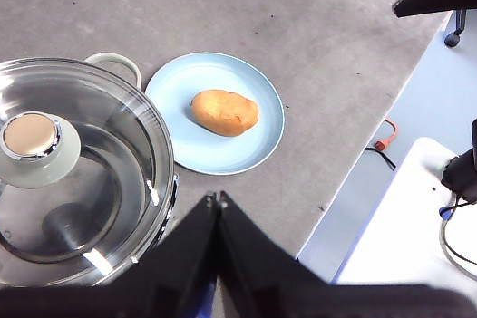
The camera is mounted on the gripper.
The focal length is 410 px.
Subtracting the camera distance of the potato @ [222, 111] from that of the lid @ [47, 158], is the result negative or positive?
negative
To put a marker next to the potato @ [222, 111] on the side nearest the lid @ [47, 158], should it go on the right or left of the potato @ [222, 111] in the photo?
left
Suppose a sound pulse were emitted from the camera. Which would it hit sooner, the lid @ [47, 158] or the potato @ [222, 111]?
the lid
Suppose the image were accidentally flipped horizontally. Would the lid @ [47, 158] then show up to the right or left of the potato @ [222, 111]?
right
